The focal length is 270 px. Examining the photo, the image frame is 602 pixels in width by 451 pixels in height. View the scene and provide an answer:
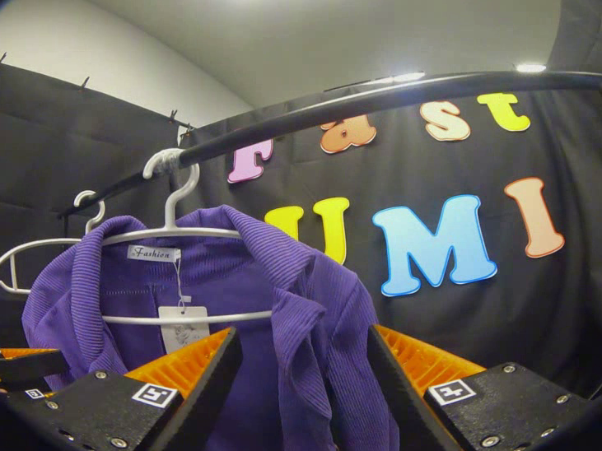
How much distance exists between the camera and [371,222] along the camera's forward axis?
799 millimetres

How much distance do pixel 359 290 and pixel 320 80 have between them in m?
2.676

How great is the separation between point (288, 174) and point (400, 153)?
0.415m

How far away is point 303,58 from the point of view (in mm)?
1961

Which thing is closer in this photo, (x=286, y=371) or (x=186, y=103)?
(x=286, y=371)

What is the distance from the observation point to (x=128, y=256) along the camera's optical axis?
0.219 m

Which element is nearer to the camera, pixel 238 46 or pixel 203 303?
pixel 203 303

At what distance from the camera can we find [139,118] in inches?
42.82

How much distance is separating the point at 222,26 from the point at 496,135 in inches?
82.16

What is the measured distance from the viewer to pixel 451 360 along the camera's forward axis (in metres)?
0.091

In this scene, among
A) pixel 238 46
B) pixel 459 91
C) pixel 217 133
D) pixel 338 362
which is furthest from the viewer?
pixel 238 46

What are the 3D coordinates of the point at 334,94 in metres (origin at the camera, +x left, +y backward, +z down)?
(-0.147, -1.009, -0.644)

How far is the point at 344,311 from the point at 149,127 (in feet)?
4.562

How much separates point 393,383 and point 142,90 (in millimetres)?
2113

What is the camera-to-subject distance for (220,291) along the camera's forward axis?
0.250 meters

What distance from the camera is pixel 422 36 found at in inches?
59.69

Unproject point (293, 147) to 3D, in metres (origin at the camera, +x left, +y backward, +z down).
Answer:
(0.030, -0.991, -0.345)

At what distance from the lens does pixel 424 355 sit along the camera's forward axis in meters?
0.104

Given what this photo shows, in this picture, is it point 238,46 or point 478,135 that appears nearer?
point 478,135

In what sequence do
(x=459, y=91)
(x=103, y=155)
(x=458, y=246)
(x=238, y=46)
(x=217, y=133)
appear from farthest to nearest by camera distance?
(x=238, y=46) → (x=217, y=133) → (x=103, y=155) → (x=458, y=246) → (x=459, y=91)

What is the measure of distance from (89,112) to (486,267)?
5.612 ft

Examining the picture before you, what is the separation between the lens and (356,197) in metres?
0.841

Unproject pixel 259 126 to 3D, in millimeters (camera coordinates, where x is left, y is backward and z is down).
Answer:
(33, -193, -88)
